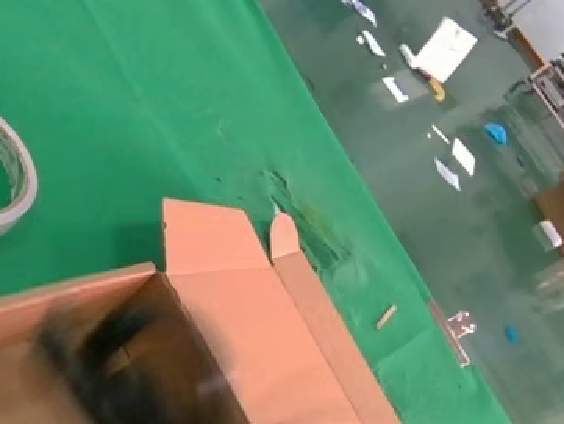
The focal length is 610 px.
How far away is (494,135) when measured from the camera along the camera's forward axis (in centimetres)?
456.7

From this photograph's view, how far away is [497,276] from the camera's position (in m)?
3.222

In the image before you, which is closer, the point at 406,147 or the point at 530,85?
the point at 406,147

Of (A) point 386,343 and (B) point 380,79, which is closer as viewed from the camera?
(A) point 386,343

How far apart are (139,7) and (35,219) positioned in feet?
0.968

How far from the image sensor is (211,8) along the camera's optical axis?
26.71 inches

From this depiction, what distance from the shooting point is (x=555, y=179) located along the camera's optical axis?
5.039 m

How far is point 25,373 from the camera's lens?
0.288m

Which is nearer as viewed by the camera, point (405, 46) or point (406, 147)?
point (406, 147)

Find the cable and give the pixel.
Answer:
[133, 396]

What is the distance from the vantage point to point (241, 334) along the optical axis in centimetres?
37.1

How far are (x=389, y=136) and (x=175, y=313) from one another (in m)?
2.935

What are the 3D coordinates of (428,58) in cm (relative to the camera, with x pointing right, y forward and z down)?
(88.0, 387.4, -92.3)

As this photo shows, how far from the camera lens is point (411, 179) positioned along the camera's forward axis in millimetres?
3071

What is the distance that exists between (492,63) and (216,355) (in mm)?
5968

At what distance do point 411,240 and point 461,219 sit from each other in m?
0.673

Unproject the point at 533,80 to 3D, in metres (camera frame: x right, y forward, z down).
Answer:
(2.432, 6.288, -1.268)

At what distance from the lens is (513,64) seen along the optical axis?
20.509ft
